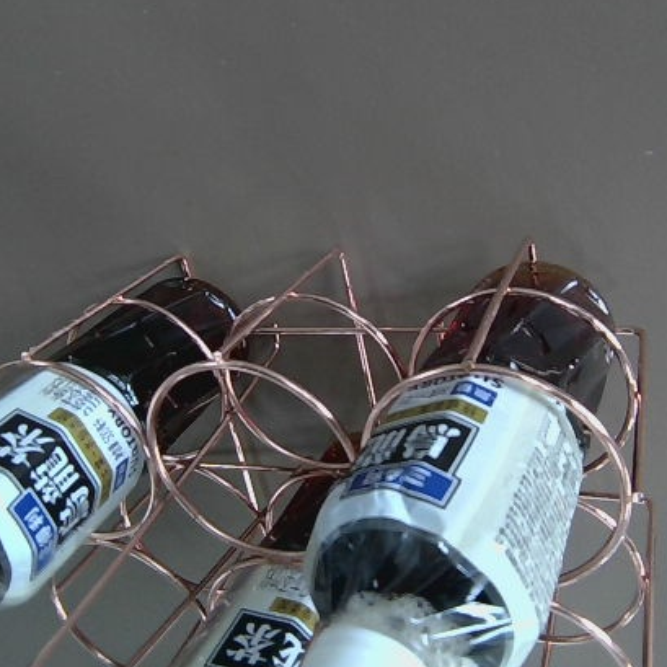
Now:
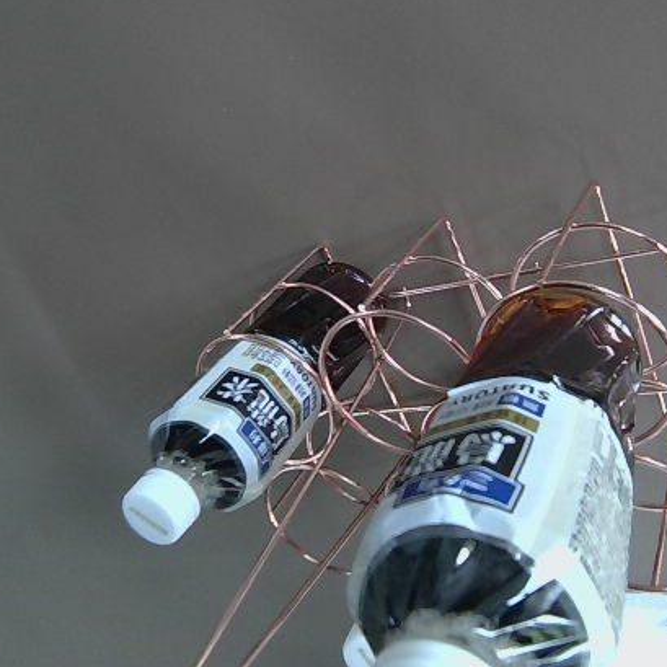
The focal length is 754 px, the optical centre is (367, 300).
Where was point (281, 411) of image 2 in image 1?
[81, 480]
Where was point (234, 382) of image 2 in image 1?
[18, 433]
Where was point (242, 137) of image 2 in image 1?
[80, 109]
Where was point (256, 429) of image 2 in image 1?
[39, 507]
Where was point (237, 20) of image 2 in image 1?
out of view
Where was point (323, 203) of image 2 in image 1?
[182, 201]
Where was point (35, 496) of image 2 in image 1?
out of view
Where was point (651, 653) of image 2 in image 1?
out of view
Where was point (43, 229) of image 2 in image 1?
out of view
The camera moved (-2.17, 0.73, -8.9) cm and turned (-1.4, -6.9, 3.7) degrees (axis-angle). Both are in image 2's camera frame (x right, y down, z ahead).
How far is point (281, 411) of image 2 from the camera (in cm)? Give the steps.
Match in image 1: (81, 480)
Lens distortion: small
Corrected for the turn = (81, 480) rotated by (1.4, 6.9, -3.7) degrees = (193, 469)
Parallax in x = 193 − 281 = -88 px
Pixels from centre = 193 − 367 = -174 px
Depth = (focal length × move right − pixels from centre × move ahead) / parallax = (754 × (-2.17) − (-174) × (-8.9)) / (-88) = (-1636.18 − 1548.6) / (-88) = -3184.78 / (-88) = 36.2 cm
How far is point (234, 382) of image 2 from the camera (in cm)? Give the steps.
Match in image 1: (18, 433)
Lens distortion: small
Corrected for the turn = (18, 433) rotated by (1.4, 6.9, -3.7) degrees = (132, 427)
Parallax in x = 132 − 234 = -102 px
Pixels from centre = 132 − 367 = -235 px
Depth = (focal length × move right − pixels from centre × move ahead) / parallax = (754 × (-2.17) − (-235) × (-8.9)) / (-102) = (-1636.18 − 2091.5) / (-102) = -3727.68 / (-102) = 36.5 cm
